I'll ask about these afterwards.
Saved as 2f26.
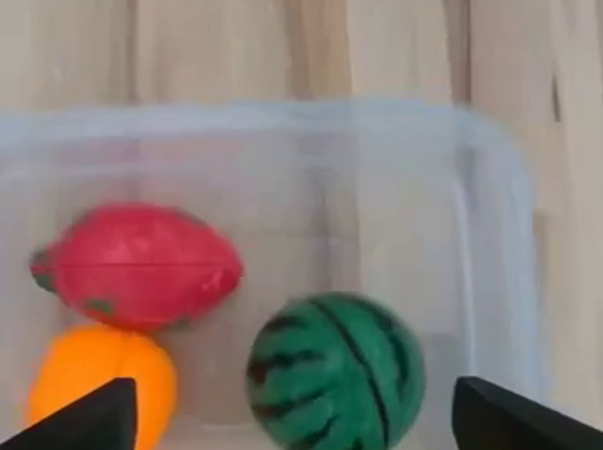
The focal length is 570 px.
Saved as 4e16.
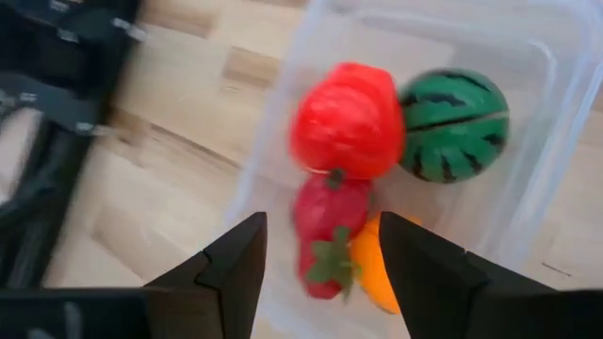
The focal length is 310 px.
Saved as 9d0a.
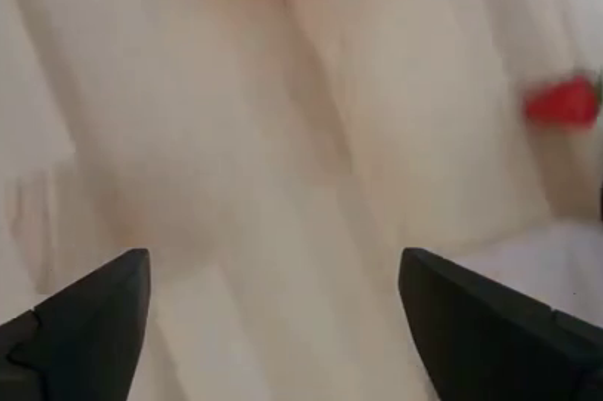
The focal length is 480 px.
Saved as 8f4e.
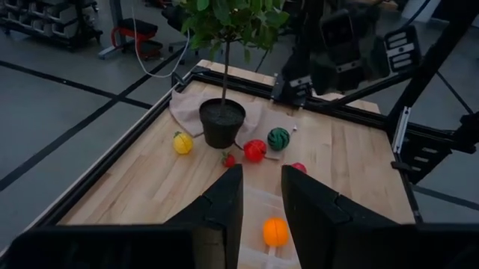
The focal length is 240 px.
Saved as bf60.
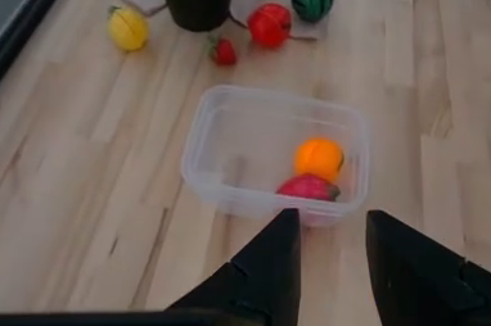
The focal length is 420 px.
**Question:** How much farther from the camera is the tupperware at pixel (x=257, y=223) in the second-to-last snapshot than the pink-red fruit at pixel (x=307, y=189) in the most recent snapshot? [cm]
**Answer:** 9.3 cm

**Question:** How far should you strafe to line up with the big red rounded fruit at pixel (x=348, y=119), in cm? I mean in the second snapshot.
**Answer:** 1.1 cm to the right

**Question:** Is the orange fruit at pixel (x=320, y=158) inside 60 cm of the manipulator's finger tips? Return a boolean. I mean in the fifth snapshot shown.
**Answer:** true

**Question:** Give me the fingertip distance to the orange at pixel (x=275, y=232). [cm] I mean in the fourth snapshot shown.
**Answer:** 38.0 cm

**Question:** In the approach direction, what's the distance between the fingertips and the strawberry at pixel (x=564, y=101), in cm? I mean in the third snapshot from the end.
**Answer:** 17.7 cm

